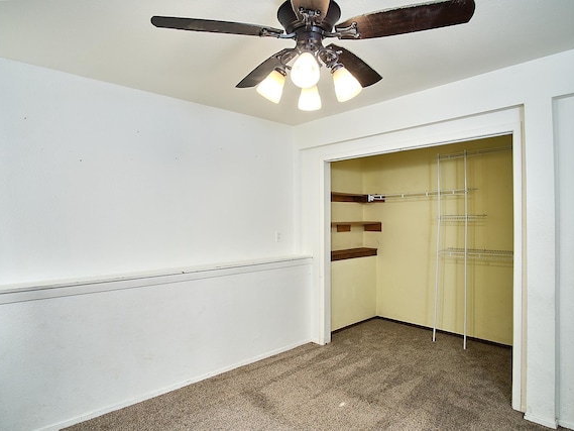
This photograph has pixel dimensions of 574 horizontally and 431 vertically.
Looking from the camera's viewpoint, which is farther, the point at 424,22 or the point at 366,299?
the point at 366,299

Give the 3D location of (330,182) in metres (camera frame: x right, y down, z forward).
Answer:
(0.49, -0.38, 4.01)

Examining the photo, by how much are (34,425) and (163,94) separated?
245 cm

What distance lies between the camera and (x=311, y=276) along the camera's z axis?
3.84 metres

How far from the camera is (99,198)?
102 inches

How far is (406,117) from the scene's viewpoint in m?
2.94

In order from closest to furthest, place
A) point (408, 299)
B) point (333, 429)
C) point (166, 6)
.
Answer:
point (166, 6)
point (333, 429)
point (408, 299)

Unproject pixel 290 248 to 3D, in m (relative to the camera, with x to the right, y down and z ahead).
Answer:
(0.03, 0.36, 3.87)

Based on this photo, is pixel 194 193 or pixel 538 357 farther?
pixel 194 193

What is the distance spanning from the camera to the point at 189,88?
9.02ft

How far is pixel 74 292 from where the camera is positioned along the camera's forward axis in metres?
2.31

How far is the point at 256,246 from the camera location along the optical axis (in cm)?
354

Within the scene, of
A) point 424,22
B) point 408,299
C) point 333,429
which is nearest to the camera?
point 424,22

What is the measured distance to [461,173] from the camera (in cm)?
390

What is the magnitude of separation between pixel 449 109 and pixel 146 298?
269 cm

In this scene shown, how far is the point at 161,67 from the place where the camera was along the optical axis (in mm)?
2372

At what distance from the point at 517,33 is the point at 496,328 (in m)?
2.89

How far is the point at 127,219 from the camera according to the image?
2.71 metres

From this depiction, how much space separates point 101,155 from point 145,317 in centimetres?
124

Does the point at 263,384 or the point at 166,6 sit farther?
the point at 263,384

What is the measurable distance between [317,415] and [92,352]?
158 centimetres

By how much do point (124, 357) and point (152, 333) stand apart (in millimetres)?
240

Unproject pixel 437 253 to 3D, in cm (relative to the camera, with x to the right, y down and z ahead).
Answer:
(168, 43, 396)
